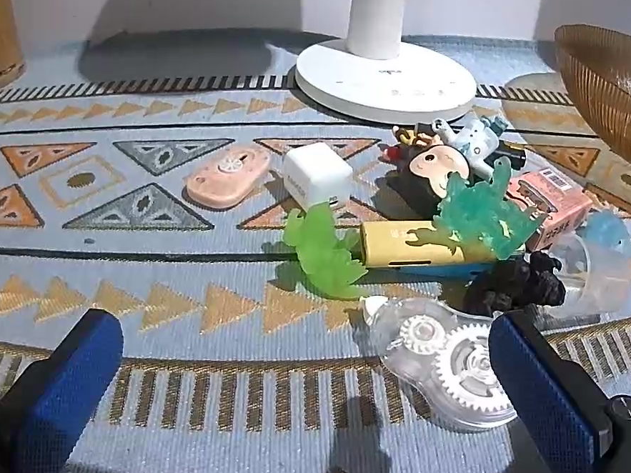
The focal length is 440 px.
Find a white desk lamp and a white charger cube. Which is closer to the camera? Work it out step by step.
White desk lamp: pixel (369, 75), depth ~ 34.9 cm
White charger cube: pixel (316, 175), depth ~ 22.2 cm
Compare the depths: 22.2 < 34.9
Closer: white charger cube
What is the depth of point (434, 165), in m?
0.22
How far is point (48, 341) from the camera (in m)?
0.16
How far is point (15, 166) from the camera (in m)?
0.26
